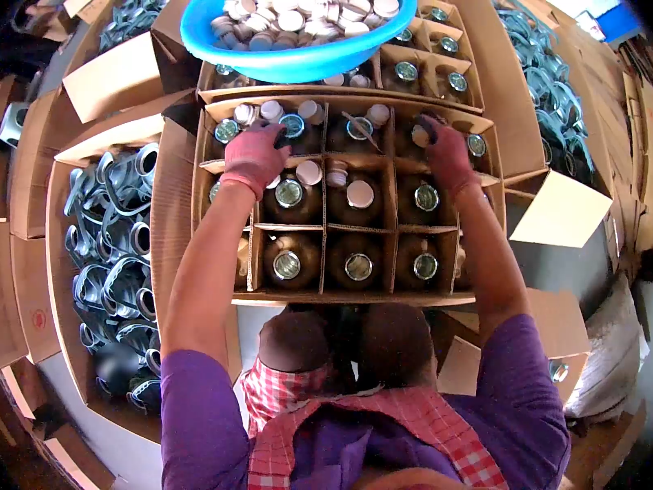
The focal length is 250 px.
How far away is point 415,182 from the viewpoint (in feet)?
1.564

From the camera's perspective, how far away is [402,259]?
0.456 metres

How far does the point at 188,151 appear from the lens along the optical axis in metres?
0.400

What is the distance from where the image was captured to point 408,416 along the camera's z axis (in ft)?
0.664

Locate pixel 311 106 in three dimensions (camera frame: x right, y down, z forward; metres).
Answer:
(-0.024, -0.244, 0.399)

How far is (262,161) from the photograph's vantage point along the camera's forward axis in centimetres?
32.1

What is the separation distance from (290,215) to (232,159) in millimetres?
151

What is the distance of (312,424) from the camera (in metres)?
0.226

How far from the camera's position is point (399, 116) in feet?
1.302

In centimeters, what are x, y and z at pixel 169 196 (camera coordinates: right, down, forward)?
(-26.2, -8.2, 36.1)

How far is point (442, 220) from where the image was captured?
48.6 cm

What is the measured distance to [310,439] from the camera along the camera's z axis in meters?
0.210

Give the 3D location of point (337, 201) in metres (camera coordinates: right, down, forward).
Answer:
(0.020, -0.079, 0.456)
